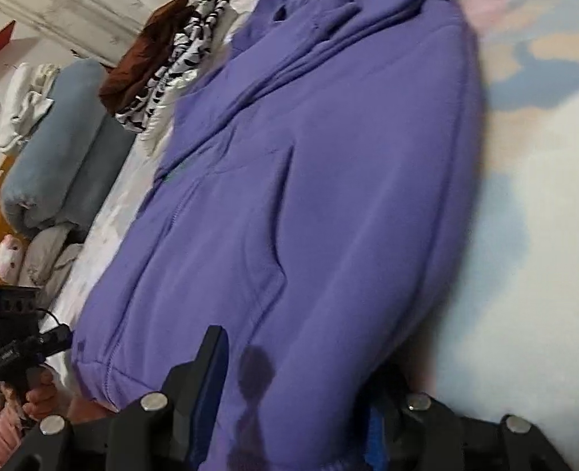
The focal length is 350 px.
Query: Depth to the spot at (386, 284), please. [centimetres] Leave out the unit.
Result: 9.2
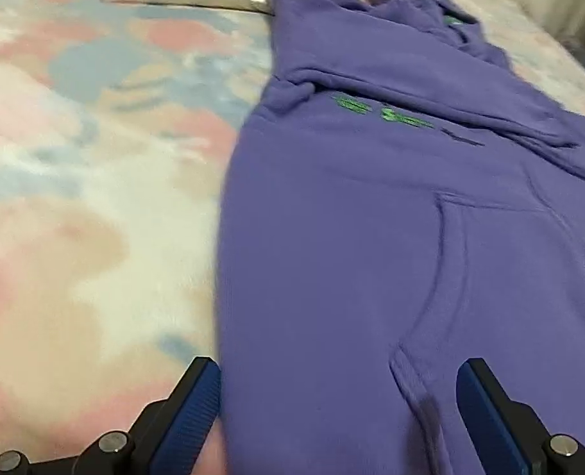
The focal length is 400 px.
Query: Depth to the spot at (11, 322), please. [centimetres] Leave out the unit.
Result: 12.1
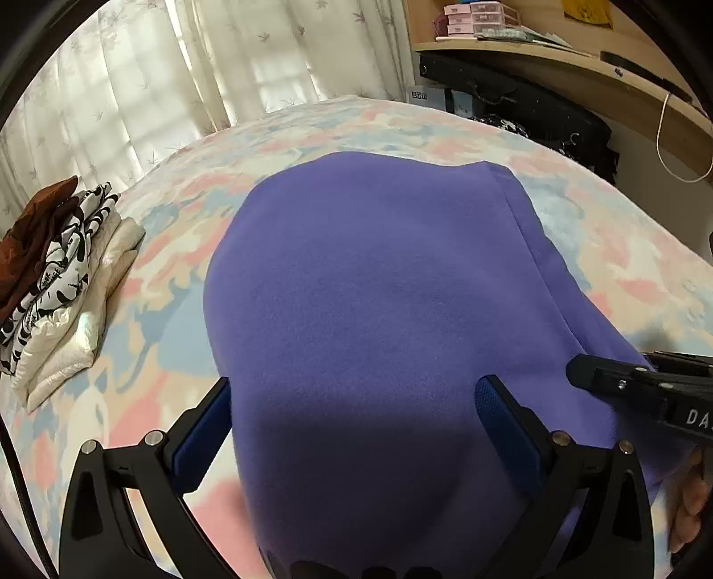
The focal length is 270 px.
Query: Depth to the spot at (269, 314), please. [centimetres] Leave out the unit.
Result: 10.0
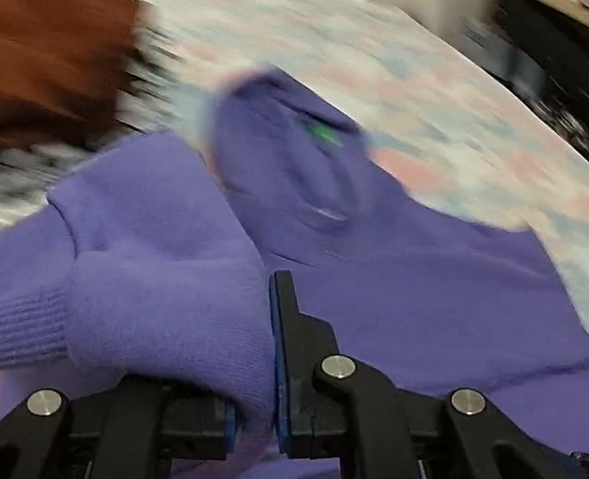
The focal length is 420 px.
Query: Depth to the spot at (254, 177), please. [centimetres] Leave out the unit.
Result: 42.8
